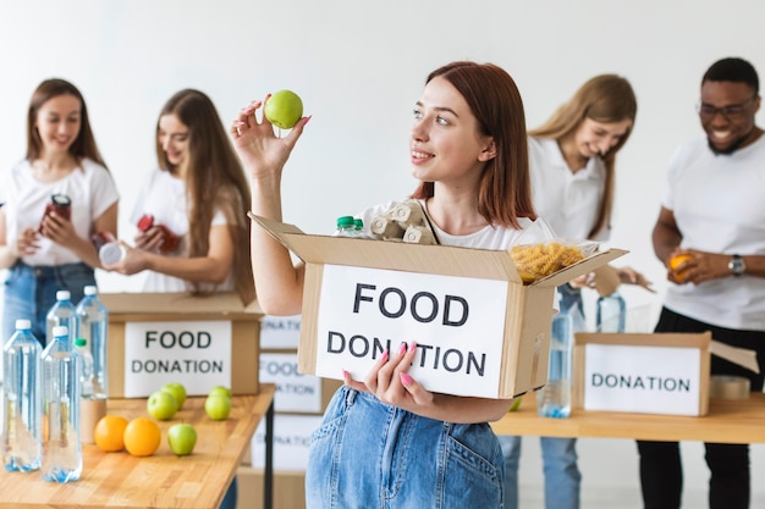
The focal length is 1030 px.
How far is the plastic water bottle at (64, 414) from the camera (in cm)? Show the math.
Opposite edges: (61, 326), (61, 482)
Physical span ≈ 28.3 cm
Span in the image = 482 − 326 = 156 px
Depth = focal length × physical span ÷ span in the image = 1030 × 28.3 ÷ 156 = 186.9 cm
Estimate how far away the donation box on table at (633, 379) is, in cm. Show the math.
Opposite edges: (573, 374), (710, 376)
Physical span ≈ 33.2 cm
Span in the image = √((710 − 573)² + (376 − 374)²) = 137 px
Depth = focal length × physical span ÷ span in the image = 1030 × 33.2 ÷ 137 = 249.6 cm
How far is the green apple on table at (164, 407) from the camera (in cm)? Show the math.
Opposite edges: (146, 404), (177, 404)
Physical span ≈ 7.0 cm
Span in the image = 177 − 146 = 31 px
Depth = focal length × physical span ÷ span in the image = 1030 × 7.0 ÷ 31 = 232.6 cm
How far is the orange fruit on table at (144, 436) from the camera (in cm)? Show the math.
Opposite edges: (141, 416), (141, 456)
Physical span ≈ 7.9 cm
Span in the image = 456 − 416 = 40 px
Depth = focal length × physical span ÷ span in the image = 1030 × 7.9 ÷ 40 = 203.4 cm
